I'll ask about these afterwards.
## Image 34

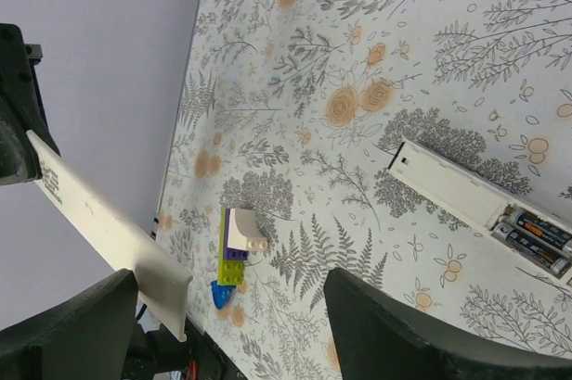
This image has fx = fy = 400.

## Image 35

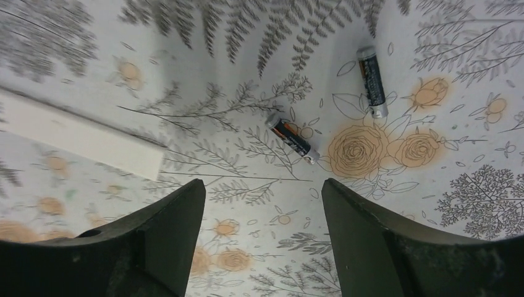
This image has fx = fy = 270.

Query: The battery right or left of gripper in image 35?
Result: right
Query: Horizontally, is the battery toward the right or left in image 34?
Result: right
